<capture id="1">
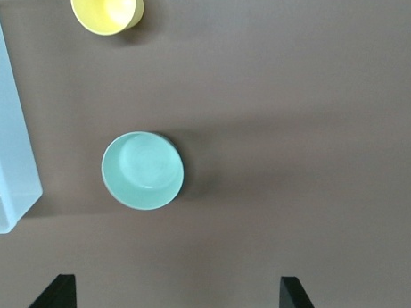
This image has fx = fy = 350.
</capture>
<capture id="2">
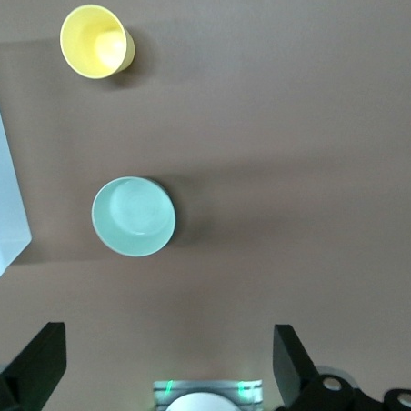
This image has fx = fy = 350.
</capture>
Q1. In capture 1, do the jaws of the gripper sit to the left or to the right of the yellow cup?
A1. right

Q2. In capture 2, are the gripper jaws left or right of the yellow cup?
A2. right

